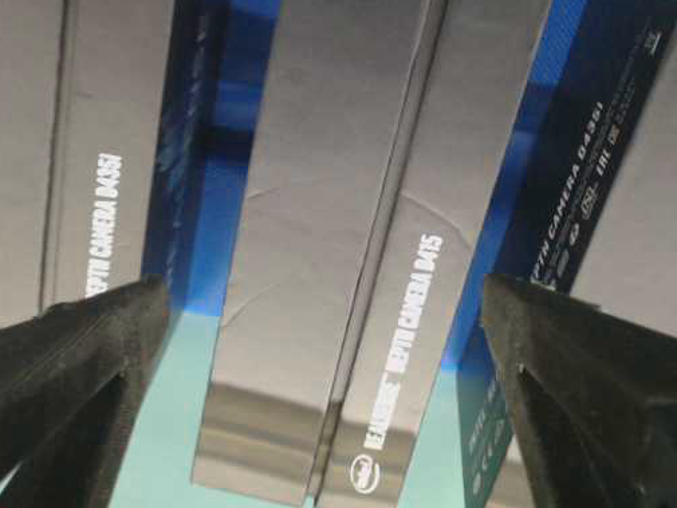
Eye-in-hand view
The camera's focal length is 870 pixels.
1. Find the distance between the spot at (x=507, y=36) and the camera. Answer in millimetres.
180 millimetres.
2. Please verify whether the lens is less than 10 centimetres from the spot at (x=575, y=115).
Nope.
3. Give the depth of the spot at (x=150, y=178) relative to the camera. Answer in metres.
0.201 metres.
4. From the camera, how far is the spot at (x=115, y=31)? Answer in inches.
7.4 inches.
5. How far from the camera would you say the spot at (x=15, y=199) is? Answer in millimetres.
202 millimetres.
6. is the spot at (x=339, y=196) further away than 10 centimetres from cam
Yep.
